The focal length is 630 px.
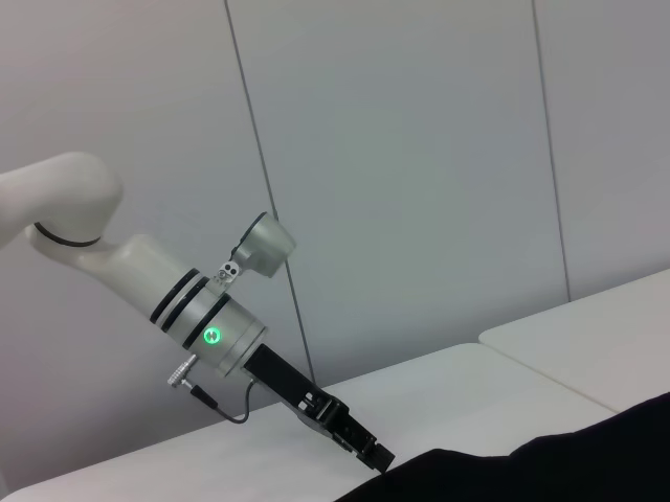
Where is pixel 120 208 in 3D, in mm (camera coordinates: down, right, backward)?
(-52, -258, -747)

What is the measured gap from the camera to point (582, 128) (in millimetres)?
857

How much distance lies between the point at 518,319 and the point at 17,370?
2.133ft

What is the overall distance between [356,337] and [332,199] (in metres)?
0.191

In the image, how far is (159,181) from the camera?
0.750m

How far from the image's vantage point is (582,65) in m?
0.836

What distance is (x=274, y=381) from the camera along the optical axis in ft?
1.693

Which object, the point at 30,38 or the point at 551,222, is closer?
the point at 30,38

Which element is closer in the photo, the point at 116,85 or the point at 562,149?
the point at 116,85

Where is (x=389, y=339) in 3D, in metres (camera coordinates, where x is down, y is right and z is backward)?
(0.118, 0.066, -0.863)

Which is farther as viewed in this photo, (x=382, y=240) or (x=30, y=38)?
(x=382, y=240)

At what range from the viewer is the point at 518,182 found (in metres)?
0.854

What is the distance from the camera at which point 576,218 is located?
2.908 ft

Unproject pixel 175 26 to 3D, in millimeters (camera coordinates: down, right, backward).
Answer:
(-255, -186, -718)

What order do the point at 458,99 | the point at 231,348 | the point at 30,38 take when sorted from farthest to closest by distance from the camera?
the point at 458,99 → the point at 30,38 → the point at 231,348

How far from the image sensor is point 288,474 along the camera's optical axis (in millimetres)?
600

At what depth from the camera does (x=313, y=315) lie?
2.724ft

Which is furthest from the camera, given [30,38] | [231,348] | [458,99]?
[458,99]

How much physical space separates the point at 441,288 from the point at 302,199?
229 mm

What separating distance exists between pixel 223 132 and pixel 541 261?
1.534 feet

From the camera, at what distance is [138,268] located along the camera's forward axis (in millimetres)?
504

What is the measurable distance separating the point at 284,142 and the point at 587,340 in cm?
43.2

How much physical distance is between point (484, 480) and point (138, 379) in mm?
456
